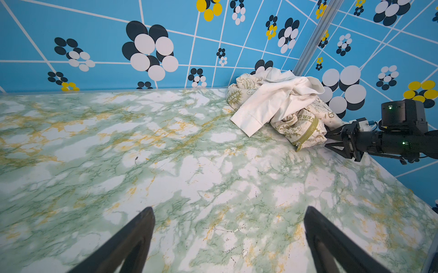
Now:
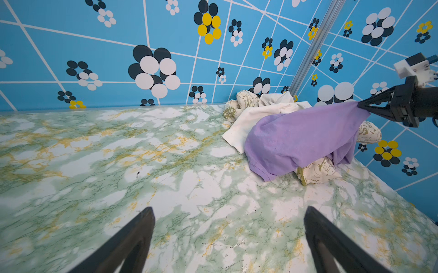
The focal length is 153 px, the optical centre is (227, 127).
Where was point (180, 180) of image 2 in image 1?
[179, 166]
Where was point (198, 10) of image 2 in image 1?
out of view
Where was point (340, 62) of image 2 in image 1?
[348, 44]
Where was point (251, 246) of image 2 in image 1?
[251, 231]
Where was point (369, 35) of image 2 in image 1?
[383, 13]
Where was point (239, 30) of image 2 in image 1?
[241, 6]
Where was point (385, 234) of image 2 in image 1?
[383, 219]
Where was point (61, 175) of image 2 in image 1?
[56, 159]
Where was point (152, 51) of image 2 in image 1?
[148, 28]
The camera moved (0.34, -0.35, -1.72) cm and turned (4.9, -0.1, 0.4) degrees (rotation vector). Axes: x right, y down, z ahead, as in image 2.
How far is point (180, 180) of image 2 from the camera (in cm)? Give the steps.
Match in image 1: (179, 166)
Lens distortion: small
Without the rotation = (179, 166) rotated by (-4.9, 0.1, -0.4) degrees = (178, 181)
Disparity in x = 178 - 180 = -2 px, too small to triangulate
Depth ≈ 37.6 cm
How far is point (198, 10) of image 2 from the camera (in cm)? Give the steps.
Match in image 1: out of view, so can't triangulate
Depth ≈ 48.2 cm
